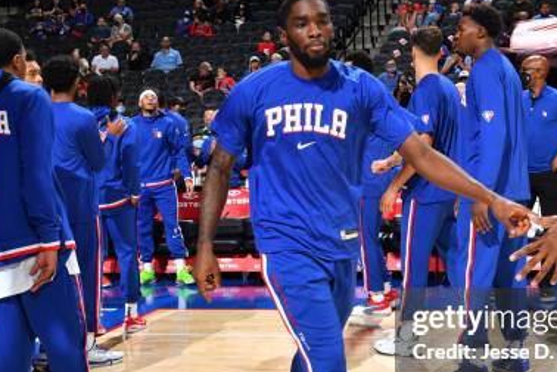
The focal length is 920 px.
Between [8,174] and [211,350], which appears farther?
[211,350]

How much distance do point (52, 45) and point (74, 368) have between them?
1590cm

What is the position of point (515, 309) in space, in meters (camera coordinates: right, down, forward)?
(1.36, 0.71, 5.18)

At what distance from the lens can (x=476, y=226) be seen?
16.0 feet

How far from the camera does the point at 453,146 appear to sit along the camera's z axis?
18.7 ft

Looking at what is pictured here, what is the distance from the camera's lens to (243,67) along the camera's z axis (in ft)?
52.3

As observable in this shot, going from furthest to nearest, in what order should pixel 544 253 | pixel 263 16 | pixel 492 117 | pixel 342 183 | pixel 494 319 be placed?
pixel 263 16 > pixel 494 319 > pixel 492 117 > pixel 342 183 > pixel 544 253

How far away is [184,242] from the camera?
10.1 m

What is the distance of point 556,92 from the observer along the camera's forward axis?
25.6 feet

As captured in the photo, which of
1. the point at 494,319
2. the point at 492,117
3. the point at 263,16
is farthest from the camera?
the point at 263,16

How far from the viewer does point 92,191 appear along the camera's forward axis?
5919 millimetres

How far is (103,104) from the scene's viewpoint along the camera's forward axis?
6629mm

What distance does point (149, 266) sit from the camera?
980cm

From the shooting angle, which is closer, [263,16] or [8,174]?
[8,174]

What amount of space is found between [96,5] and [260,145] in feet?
58.2

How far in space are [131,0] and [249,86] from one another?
687 inches

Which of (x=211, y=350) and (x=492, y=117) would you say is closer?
(x=492, y=117)

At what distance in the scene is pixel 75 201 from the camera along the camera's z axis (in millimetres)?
5814

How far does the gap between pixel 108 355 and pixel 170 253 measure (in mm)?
3798

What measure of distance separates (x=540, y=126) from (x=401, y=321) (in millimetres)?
2637

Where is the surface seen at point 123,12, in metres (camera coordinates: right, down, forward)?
(-3.20, -3.57, 19.25)

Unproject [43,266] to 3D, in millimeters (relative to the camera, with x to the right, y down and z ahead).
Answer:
(-943, 323, 3702)

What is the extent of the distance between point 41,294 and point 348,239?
1.27 meters
